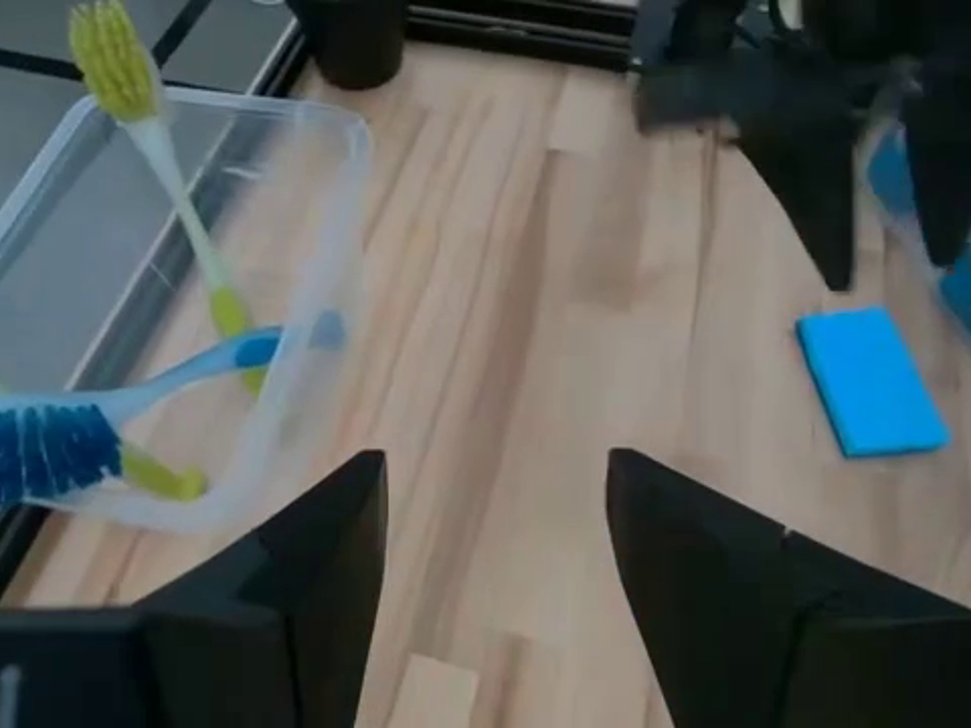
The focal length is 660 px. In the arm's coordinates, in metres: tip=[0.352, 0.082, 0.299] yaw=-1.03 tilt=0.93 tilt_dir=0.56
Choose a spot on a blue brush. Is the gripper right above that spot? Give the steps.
Blue brush: at (25, 445)
Spot straight below the gripper: (481, 704)
Error right in the picture ≈ -0.182 m
Error up in the picture ≈ 0.074 m
Picture right, in the arm's axes = (cos(yaw), sin(yaw)) = (cos(-1.03), sin(-1.03)) = (0.515, -0.857)
Picture up, in the arm's axes = (-sin(yaw), cos(yaw)) = (0.857, 0.515)
Move = error right × picture right + error up × picture up = -0.182 × (0.515, -0.857) + 0.074 × (0.857, 0.515) = (-0.030, 0.194) m
Goal = tip + move = (0.352, 0.082) + (-0.030, 0.194) = (0.322, 0.276) m
Distance to move = √((-0.030)² + 0.194²) = 0.196 m
Lined up (within 0.02 m)? 0.196 ≥ 0.02, so no
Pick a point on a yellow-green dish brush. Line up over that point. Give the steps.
Yellow-green dish brush: at (120, 71)
Spot straight below the gripper: (481, 704)
Error right in the picture ≈ -0.188 m
Error up in the picture ≈ 0.285 m
Picture right, in the arm's axes = (cos(yaw), sin(yaw)) = (cos(-1.03), sin(-1.03)) = (0.515, -0.857)
Picture up, in the arm's axes = (-sin(yaw), cos(yaw)) = (0.857, 0.515)
Move = error right × picture right + error up × picture up = -0.188 × (0.515, -0.857) + 0.285 × (0.857, 0.515) = (0.147, 0.308) m
Goal = tip + move = (0.352, 0.082) + (0.147, 0.308) = (0.499, 0.390) m
Distance to move = √(0.147² + 0.308²) = 0.341 m
Lined up before the move (within 0.02 m)? 0.341 ≥ 0.02, so no
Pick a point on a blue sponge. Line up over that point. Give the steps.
Blue sponge: at (878, 405)
Spot straight below the gripper: (481, 704)
Error right in the picture ≈ 0.270 m
Error up in the picture ≈ 0.174 m
Picture right, in the arm's axes = (cos(yaw), sin(yaw)) = (cos(-1.03), sin(-1.03)) = (0.515, -0.857)
Picture up, in the arm's axes = (-sin(yaw), cos(yaw)) = (0.857, 0.515)
Move = error right × picture right + error up × picture up = 0.270 × (0.515, -0.857) + 0.174 × (0.857, 0.515) = (0.288, -0.142) m
Goal = tip + move = (0.352, 0.082) + (0.288, -0.142) = (0.640, -0.060) m
Distance to move = √(0.288² + (-0.142)²) = 0.321 m
Lined up before the move (within 0.02 m)? 0.321 ≥ 0.02, so no
